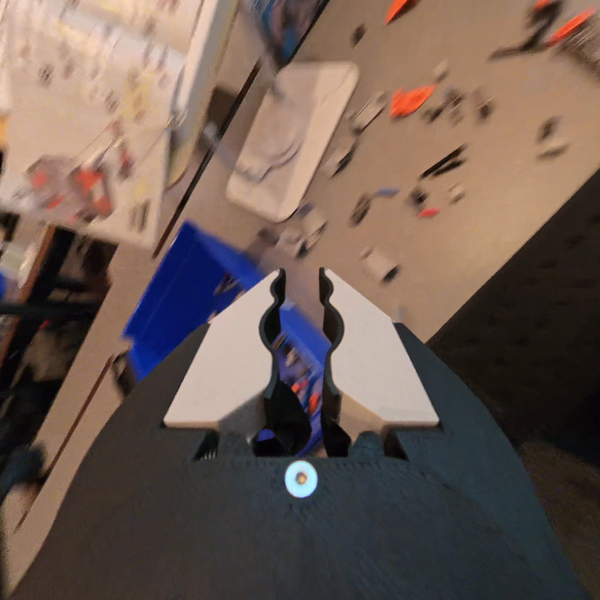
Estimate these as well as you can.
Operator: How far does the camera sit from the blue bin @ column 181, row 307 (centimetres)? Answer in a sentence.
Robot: Relative to the camera, the blue bin @ column 181, row 307 sits at a depth of 42.0 centimetres.
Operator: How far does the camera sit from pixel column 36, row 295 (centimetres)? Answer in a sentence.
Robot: Relative to the camera, pixel column 36, row 295 sits at a depth of 177.0 centimetres.
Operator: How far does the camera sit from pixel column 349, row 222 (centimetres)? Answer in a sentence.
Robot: Relative to the camera, pixel column 349, row 222 sits at a depth of 32.4 centimetres.
